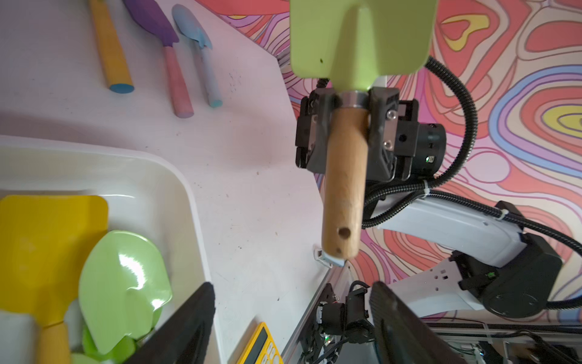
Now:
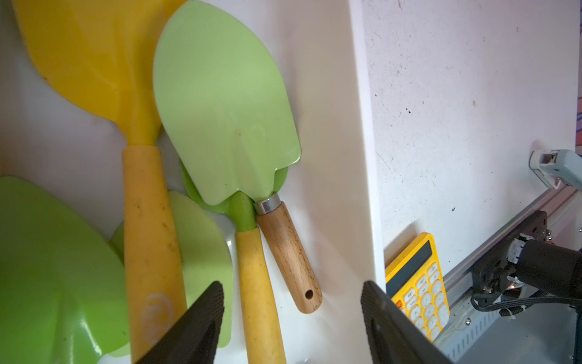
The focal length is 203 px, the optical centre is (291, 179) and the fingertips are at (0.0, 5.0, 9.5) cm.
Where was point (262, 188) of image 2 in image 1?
[143, 329]
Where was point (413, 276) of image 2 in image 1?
[258, 357]
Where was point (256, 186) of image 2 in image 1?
[138, 329]
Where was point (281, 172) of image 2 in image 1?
[157, 311]
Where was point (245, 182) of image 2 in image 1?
[131, 327]
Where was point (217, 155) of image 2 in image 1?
[112, 314]
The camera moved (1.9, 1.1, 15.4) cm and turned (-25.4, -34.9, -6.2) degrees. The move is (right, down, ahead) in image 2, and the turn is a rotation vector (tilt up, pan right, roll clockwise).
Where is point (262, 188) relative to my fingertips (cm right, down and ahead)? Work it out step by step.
Same point in image 1: (143, 329)
Lens distortion: small
With the camera's turn undone = (143, 329) rotated by (25.4, 34.9, 6.2) degrees = (291, 197)
Parallax in x = 291 - 262 = 29 px
Pixels from centre = 291 - 291 = 0 px
Depth = (focal length * move right - pixels from centre * move ahead) / parallax = (203 * 1.9 - 0 * 15.4) / 29 = (385.7 - 0) / 29 = 385.7 / 29 = 13.3 cm
Right of the camera = (x - centre x) * depth / focal length = (262 - 291) * 13.3 / 203 = -1.9 cm
Down from the camera = (y - centre y) * depth / focal length = (188 - 179) * 13.3 / 203 = 0.6 cm
From the fingertips = (right, down, depth) - fingertips = (-1.9, 0.6, 13.3) - (0.0, 5.0, 9.5) = (-1.9, -4.4, 3.8) cm
Between the fingers? no
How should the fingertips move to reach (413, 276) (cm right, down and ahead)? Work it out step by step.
Same point in image 1: (258, 357)
Lens distortion: small
With the camera's turn undone = (258, 357) rotated by (25.4, 34.9, 6.2) degrees = (371, 244)
Parallax in x = 371 - 413 = -42 px
Pixels from centre = 371 - 291 = 80 px
Depth = (focal length * move right - pixels from centre * move ahead) / parallax = (203 * 1.9 - 80 * 15.4) / (-42) = (385.7 - 1232) / (-42) = -846.3 / (-42) = 20.1 cm
Right of the camera ~ 12.0 cm
Down from the camera ~ 9.0 cm
From the fingertips = (right, down, depth) - fingertips = (12.0, 9.0, 20.1) - (0.0, 5.0, 9.5) = (12.0, 4.0, 10.6) cm
Between the fingers? no
